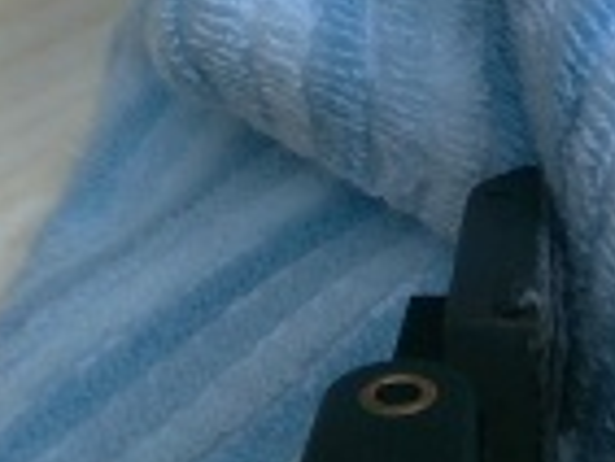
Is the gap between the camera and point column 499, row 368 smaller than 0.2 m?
yes

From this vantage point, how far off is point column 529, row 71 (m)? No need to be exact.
0.09 m

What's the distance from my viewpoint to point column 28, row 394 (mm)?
150 mm

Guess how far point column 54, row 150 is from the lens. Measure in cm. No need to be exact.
17 cm

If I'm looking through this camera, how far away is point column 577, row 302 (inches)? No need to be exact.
3 in

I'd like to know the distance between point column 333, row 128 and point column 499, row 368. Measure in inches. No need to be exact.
2 in

